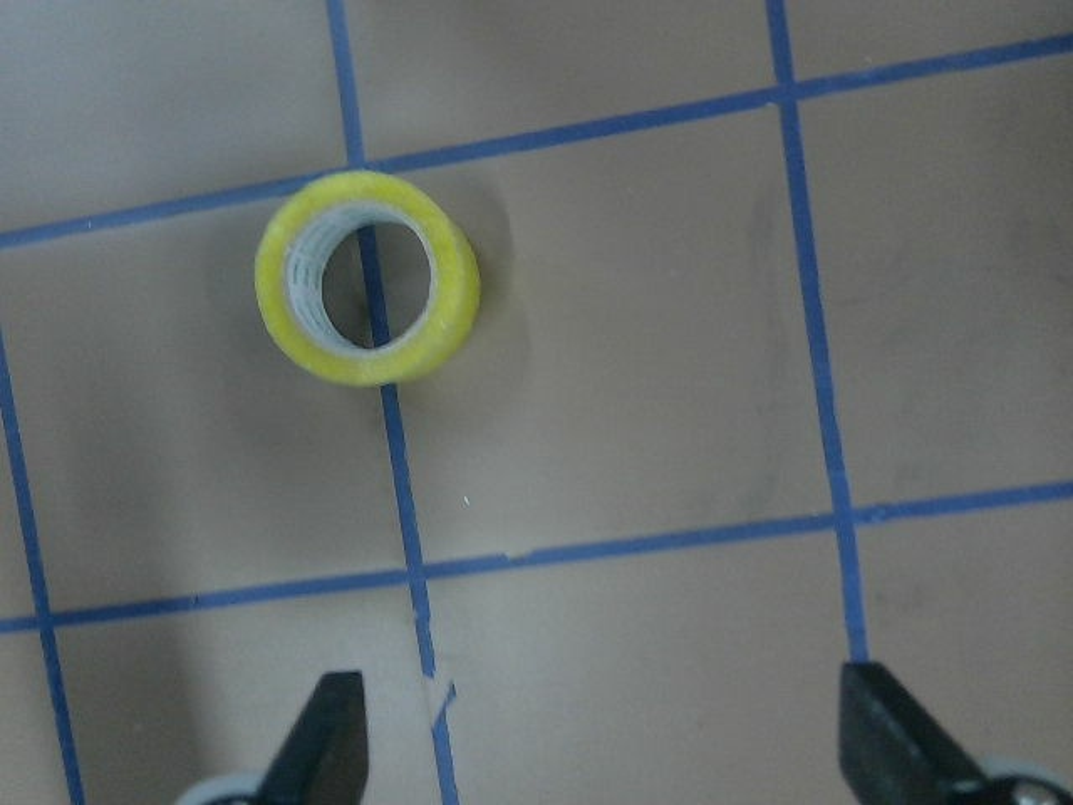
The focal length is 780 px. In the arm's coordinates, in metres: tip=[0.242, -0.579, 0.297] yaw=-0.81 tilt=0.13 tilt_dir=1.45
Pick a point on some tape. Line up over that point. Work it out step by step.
Tape: at (337, 205)
Where the gripper would land: (608, 505)
Gap right in the picture ≈ -0.136 m
Gap up in the picture ≈ 0.164 m
Picture right, in the arm's axes = (cos(yaw), sin(yaw)) = (cos(-0.81), sin(-0.81)) = (0.689, -0.724)
Picture up, in the arm's axes = (-sin(yaw), cos(yaw)) = (0.724, 0.689)
Move = gap right * picture right + gap up * picture up = -0.136 * (0.689, -0.724) + 0.164 * (0.724, 0.689) = (0.025, 0.211) m
Goal = tip + move = (0.242, -0.579) + (0.025, 0.211) = (0.267, -0.368) m
Distance to move = sqrt(0.025^2 + 0.211^2) = 0.212 m
Already lined up (within 0.02 m)? 0.212 >= 0.02, so no
